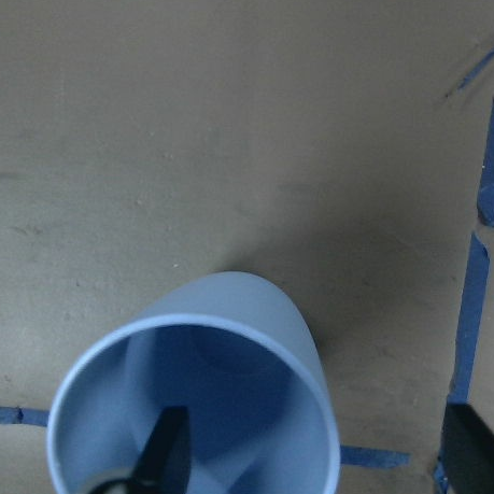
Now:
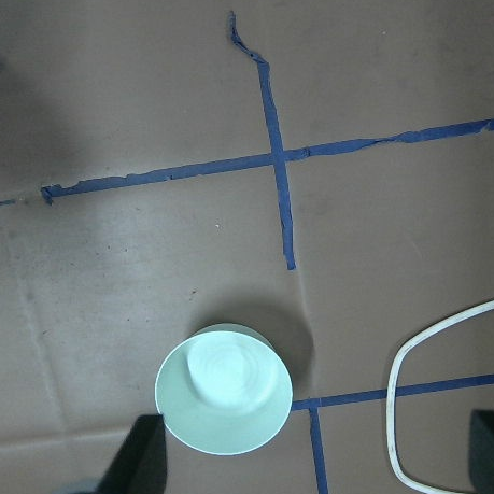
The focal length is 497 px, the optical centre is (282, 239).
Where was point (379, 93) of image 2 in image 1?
hidden
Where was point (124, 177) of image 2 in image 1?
out of view
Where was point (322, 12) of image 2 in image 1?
[76, 206]
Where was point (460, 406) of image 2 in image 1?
out of view
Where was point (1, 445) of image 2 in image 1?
out of view
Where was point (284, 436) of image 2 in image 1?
out of view
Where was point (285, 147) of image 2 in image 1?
out of view
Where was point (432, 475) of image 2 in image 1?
out of view
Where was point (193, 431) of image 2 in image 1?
out of view
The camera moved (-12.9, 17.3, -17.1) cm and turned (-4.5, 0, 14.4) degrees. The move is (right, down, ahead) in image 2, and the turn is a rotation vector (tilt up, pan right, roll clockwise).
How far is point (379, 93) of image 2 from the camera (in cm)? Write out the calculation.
In image 1: hidden, so can't triangulate
Depth ≈ 41.4 cm
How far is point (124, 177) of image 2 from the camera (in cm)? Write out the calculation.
In image 1: out of view, so can't triangulate
Depth ≈ 42.9 cm
